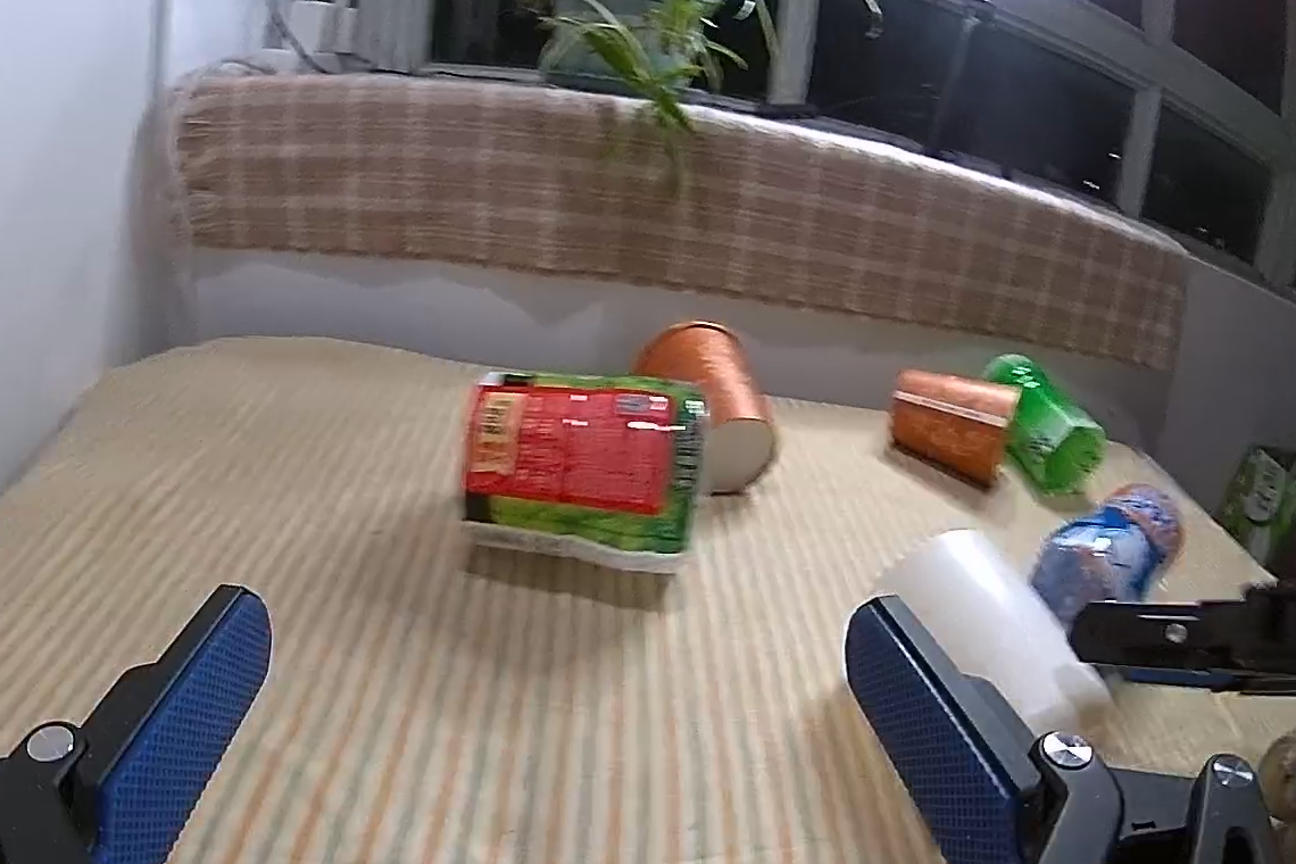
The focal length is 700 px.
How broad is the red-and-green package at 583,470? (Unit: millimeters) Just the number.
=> 94
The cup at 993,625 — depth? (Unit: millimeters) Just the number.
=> 194
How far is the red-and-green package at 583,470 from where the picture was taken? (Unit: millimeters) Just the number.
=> 272
